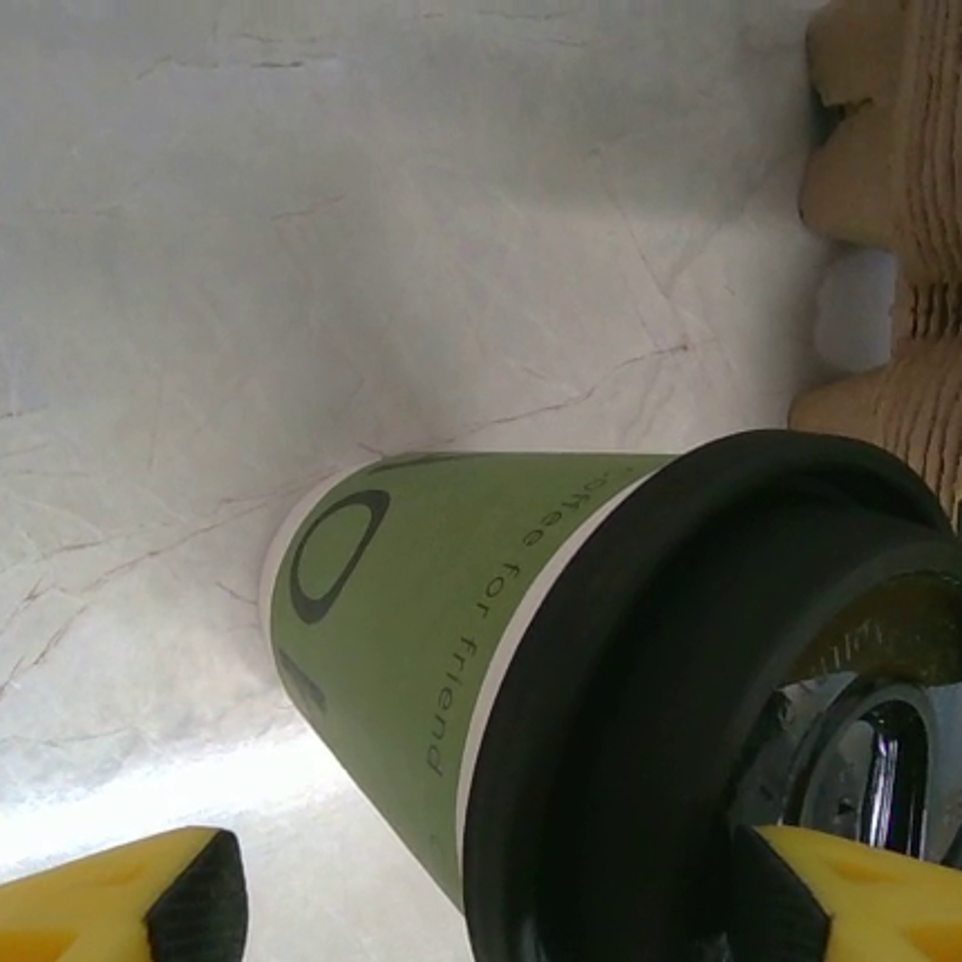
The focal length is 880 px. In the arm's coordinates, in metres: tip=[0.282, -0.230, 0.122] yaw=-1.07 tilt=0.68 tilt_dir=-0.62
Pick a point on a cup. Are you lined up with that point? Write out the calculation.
Cup: at (448, 602)
Spot straight below the gripper: (484, 872)
Gap right in the picture ≈ 0.013 m, after correcting for the viewing angle (in raw pixels, the point is left of the landing spot)
Gap up in the picture ≈ 0.022 m
Picture right, in the arm's axes = (cos(yaw), sin(yaw)) = (cos(-1.07), sin(-1.07)) = (0.480, -0.877)
Picture up, in the arm's axes = (-sin(yaw), cos(yaw)) = (0.877, 0.480)
Move = gap right * picture right + gap up * picture up = 0.013 * (0.480, -0.877) + 0.022 * (0.877, 0.480) = (0.026, -0.001) m
New position = tip + move = (0.282, -0.230) + (0.026, -0.001) = (0.308, -0.231) m
Length of the move = sqrt(0.026^2 + (-0.001)^2) = 0.026 m
Lined up (within 0.02 m)? 0.026 >= 0.02, so no
